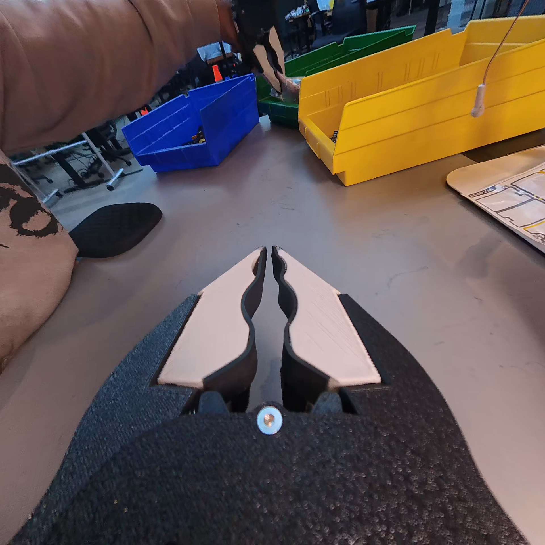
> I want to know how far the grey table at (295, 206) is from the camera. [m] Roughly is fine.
0.32 m.
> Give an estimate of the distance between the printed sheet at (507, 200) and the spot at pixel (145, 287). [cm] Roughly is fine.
40 cm.
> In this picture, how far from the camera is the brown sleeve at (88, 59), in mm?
295 mm.
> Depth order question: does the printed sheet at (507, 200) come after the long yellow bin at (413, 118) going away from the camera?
No.
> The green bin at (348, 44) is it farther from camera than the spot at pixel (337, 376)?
Yes.
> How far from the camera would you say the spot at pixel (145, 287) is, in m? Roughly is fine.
0.28 m.
